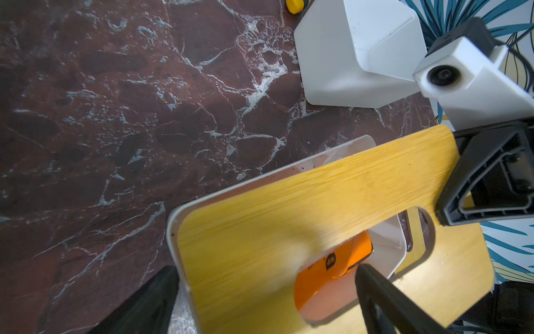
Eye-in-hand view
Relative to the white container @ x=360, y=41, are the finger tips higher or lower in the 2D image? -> lower
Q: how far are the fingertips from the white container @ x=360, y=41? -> roughly 16.8in
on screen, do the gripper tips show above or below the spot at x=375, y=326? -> above
